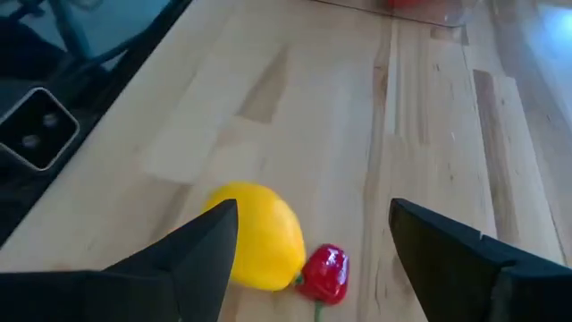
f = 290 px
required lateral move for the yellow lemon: left
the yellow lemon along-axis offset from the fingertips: 2.7 cm
